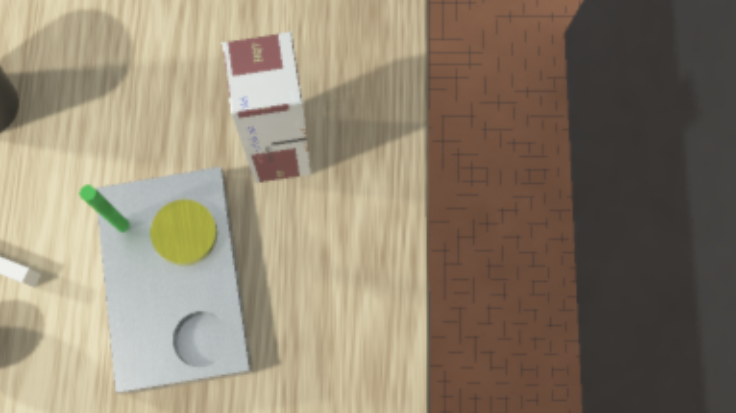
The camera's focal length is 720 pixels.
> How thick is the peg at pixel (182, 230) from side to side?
0.041 m
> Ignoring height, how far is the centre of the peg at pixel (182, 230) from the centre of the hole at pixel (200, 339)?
0.067 m
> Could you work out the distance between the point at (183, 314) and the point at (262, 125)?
0.128 m
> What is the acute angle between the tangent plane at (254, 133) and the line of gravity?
0 deg
